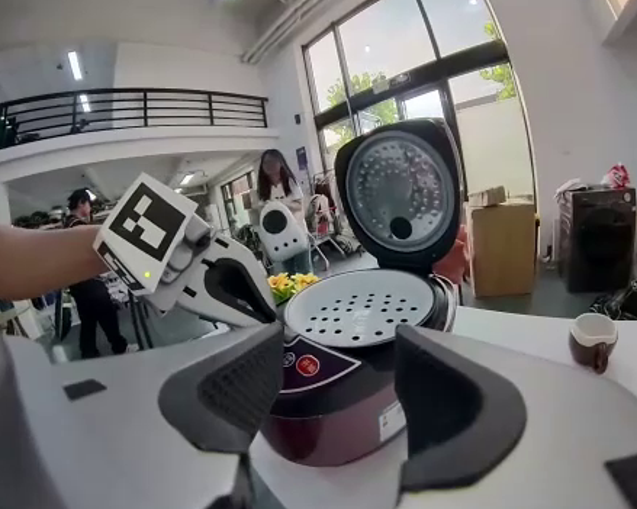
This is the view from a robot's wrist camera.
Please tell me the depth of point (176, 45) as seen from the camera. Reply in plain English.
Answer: Along the camera's viewing axis, point (176, 45) is 291.7 cm out.
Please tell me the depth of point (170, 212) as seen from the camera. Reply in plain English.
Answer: Along the camera's viewing axis, point (170, 212) is 18.3 cm out.
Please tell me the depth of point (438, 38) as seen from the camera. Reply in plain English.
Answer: Along the camera's viewing axis, point (438, 38) is 193.2 cm out.
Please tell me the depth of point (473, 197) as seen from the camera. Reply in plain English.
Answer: Along the camera's viewing axis, point (473, 197) is 160.4 cm out.
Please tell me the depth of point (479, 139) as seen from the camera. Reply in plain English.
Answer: Along the camera's viewing axis, point (479, 139) is 220.5 cm out.
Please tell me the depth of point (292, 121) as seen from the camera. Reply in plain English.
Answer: Along the camera's viewing axis, point (292, 121) is 406.7 cm out.
